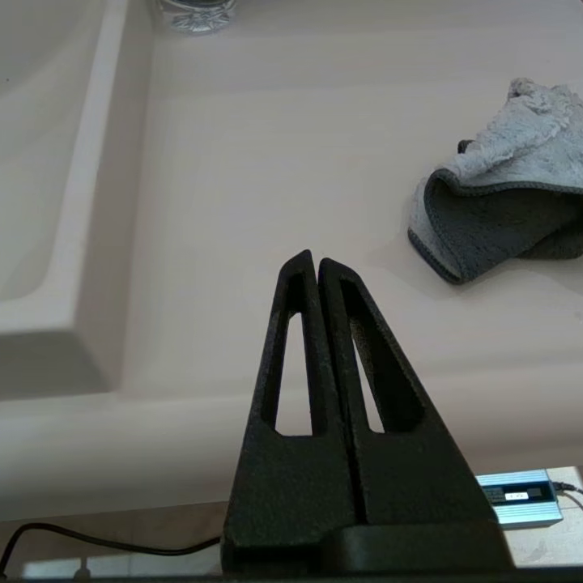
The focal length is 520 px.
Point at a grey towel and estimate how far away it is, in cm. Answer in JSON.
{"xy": [524, 199], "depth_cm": 25.8}
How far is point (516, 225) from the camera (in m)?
0.259
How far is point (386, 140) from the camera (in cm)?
33.3
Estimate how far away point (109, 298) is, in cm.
24.4
